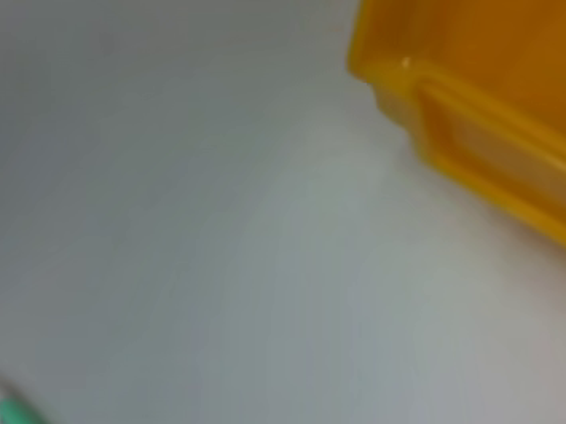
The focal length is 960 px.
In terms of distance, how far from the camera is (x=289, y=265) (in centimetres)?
23.8

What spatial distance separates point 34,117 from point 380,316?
108 mm

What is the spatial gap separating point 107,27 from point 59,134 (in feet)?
0.108

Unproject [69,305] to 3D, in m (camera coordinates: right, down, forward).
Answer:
(-0.054, 0.023, 0.244)

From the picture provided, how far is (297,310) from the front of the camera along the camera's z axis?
0.768ft

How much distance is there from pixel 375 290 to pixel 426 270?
13 millimetres

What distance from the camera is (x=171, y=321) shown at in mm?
239

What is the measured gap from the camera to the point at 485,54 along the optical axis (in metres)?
0.228

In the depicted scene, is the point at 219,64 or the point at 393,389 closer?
the point at 393,389

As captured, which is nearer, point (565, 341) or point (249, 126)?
point (565, 341)

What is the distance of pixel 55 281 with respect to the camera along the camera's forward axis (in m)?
0.247

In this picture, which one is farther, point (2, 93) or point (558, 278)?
point (2, 93)

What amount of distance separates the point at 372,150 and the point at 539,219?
57 mm

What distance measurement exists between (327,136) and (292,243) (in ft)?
0.096

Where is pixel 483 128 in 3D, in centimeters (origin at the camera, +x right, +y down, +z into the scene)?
(3.7, -1.5, 17.6)

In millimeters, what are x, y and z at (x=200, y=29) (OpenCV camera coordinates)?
(-22, -49, 261)

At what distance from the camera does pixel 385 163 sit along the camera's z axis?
9.51 inches

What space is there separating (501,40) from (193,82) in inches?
3.17

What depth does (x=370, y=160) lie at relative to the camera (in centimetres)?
24.2

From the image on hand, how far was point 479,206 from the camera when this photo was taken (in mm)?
234

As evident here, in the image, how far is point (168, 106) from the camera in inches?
10.08
